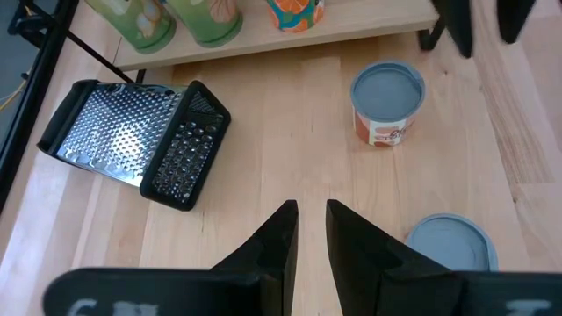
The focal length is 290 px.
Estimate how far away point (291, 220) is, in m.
0.085
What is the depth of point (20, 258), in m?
0.359
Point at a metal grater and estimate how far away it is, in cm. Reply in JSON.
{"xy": [110, 143], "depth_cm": 30.3}
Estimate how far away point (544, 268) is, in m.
0.227
